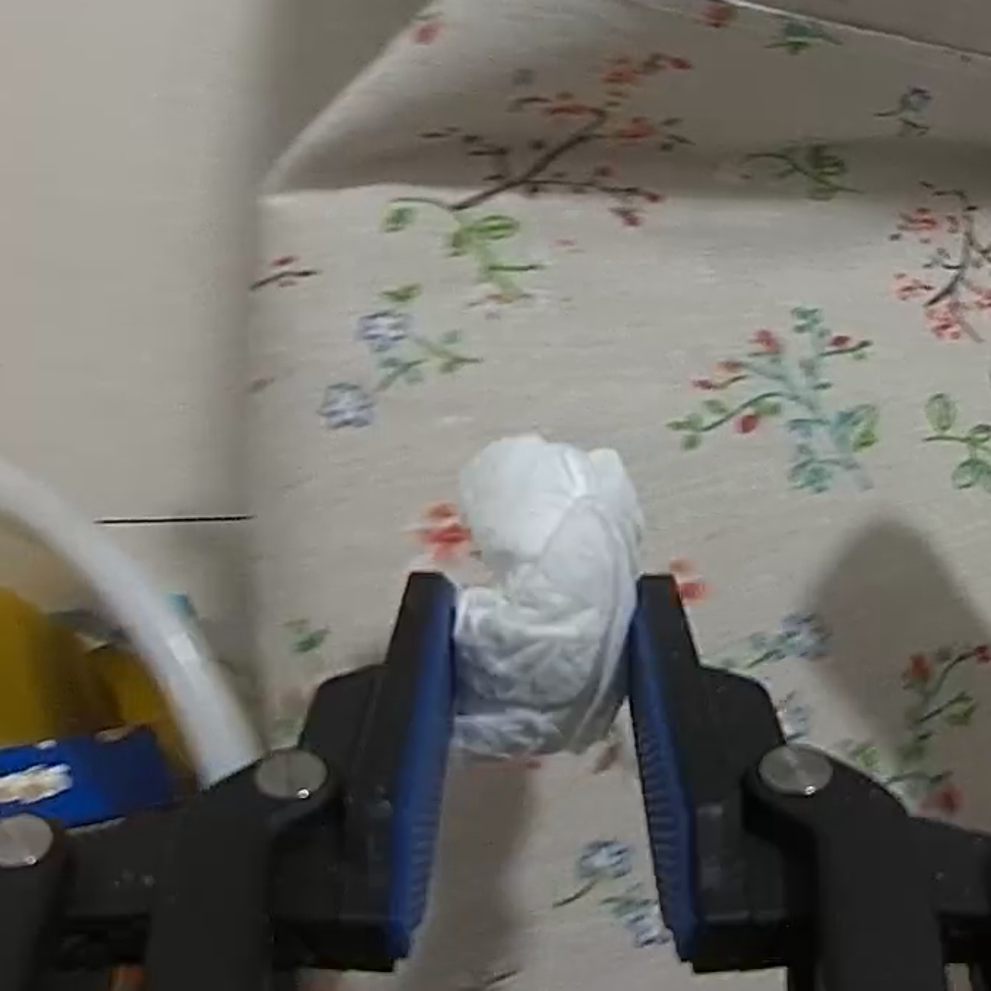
- Longest visible extent of the white tissue at pixel (556, 512)? Roughly is fine.
- ~44 mm
- Work out which of the floral bedspread at pixel (693, 183) and the white tissue at pixel (556, 512) is closer to the camera.
- the white tissue
- Straight-line distance, the floral bedspread at pixel (693, 183) to the white tissue at pixel (556, 512)? Roughly is fine.
- ~125 mm
- Looking at the white tissue at pixel (556, 512), how wide is it? Roughly is fine.
- ~22 mm
